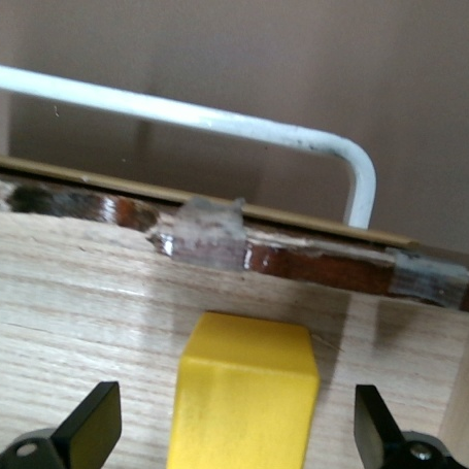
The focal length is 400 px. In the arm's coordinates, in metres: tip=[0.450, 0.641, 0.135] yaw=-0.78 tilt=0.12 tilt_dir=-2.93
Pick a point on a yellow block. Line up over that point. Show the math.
Yellow block: at (243, 402)
Spot straight below the gripper: (241, 394)
Error right in the picture ≈ 0.004 m
Error up in the picture ≈ 0.013 m
Picture right, in the arm's axes = (cos(yaw), sin(yaw)) = (cos(-0.78), sin(-0.78)) = (0.711, -0.703)
Picture up, in the arm's axes = (-sin(yaw), cos(yaw)) = (0.703, 0.711)
Move = error right × picture right + error up × picture up = 0.004 × (0.711, -0.703) + 0.013 × (0.703, 0.711) = (0.012, 0.006) m
Target = tip + move = (0.450, 0.641) + (0.012, 0.006) = (0.462, 0.647) m
Distance to move = √(0.012² + 0.006²) = 0.013 m
Lined up before moving (within 0.02 m)? 0.013 < 0.02, so yes
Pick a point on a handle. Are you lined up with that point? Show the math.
Handle: at (243, 124)
Spot straight below the gripper: (241, 394)
Error right in the picture ≈ 0.005 m
Error up in the picture ≈ 0.106 m
Picture right, in the arm's axes = (cos(yaw), sin(yaw)) = (cos(-0.78), sin(-0.78)) = (0.711, -0.703)
Picture up, in the arm's axes = (-sin(yaw), cos(yaw)) = (0.703, 0.711)
Move = error right × picture right + error up × picture up = 0.005 × (0.711, -0.703) + 0.106 × (0.703, 0.711) = (0.078, 0.072) m
Target = tip + move = (0.450, 0.641) + (0.078, 0.072) = (0.528, 0.713) m
Distance to move = √(0.078² + 0.072²) = 0.106 m
Lined up (within 0.02 m)? 0.106 ≥ 0.02, so no
